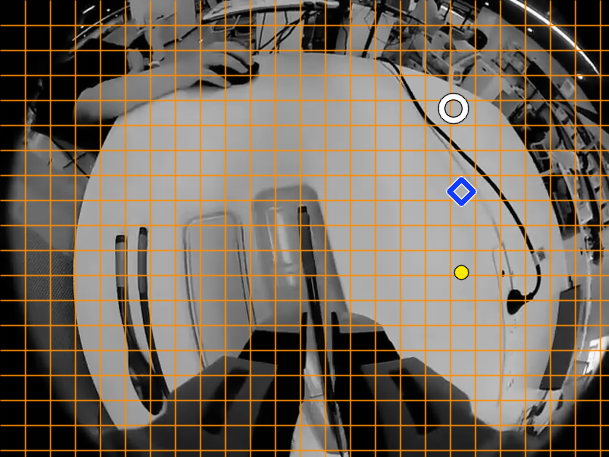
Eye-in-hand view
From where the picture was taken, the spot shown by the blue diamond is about 218 mm away.
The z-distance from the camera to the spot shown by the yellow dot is 176 mm.
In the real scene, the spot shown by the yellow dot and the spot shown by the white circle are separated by 370 mm, point to point.
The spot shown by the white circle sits 315 mm from the camera.
